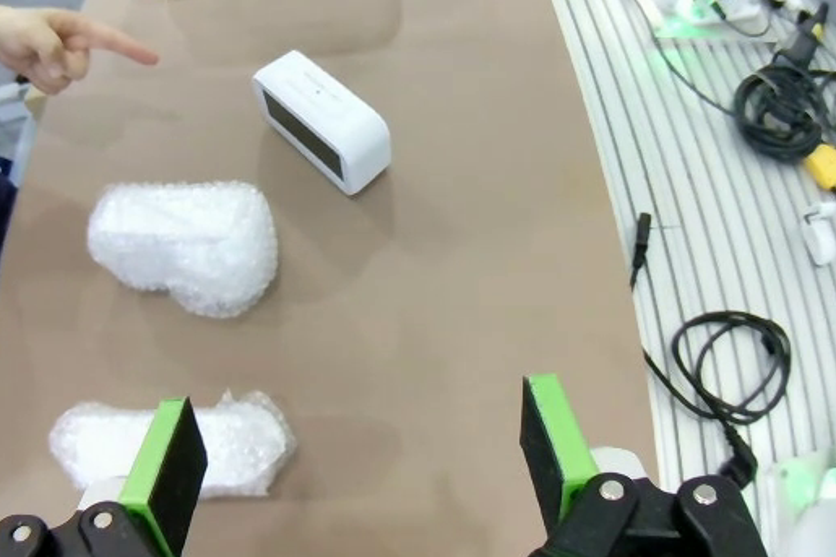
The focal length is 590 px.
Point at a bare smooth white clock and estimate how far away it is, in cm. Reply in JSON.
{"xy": [320, 120], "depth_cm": 47.4}
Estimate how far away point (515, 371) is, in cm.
43.9
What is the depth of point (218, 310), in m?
0.462
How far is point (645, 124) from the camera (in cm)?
68.7
